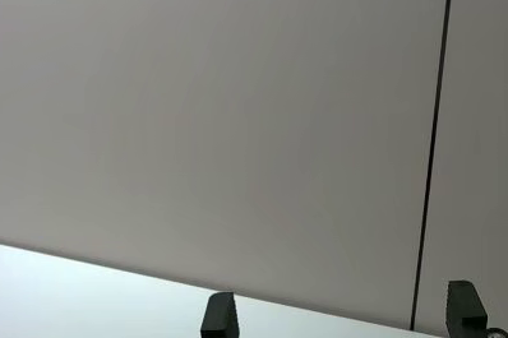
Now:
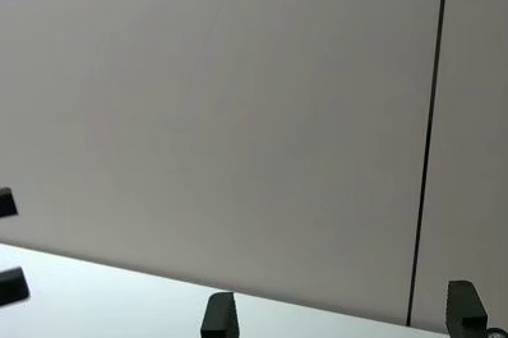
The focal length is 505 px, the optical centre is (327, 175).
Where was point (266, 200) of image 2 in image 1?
[269, 203]
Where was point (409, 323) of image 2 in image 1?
[412, 327]
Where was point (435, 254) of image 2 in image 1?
[438, 258]
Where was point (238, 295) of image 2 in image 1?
[239, 296]
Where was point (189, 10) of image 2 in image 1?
[194, 13]
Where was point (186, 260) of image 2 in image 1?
[188, 263]
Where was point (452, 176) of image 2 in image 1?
[456, 180]
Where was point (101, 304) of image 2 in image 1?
[102, 306]
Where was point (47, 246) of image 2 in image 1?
[48, 248]
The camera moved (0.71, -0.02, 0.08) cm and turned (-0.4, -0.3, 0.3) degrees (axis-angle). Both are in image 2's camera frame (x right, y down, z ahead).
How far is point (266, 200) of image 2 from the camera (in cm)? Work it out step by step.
Same point in image 1: (269, 203)
Lens distortion: small
Corrected for the turn = (269, 203) rotated by (0.4, 0.3, -0.3) degrees = (272, 200)
Shift in x = 272 − 266 = 6 px, too small to triangulate
Depth ≈ 57.1 cm
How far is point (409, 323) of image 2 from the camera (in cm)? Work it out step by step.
Same point in image 1: (412, 327)
Lens distortion: small
Corrected for the turn = (412, 327) rotated by (0.4, 0.3, -0.3) degrees = (415, 323)
Shift in x = 415 − 409 = 6 px, too small to triangulate
Depth ≈ 58.1 cm
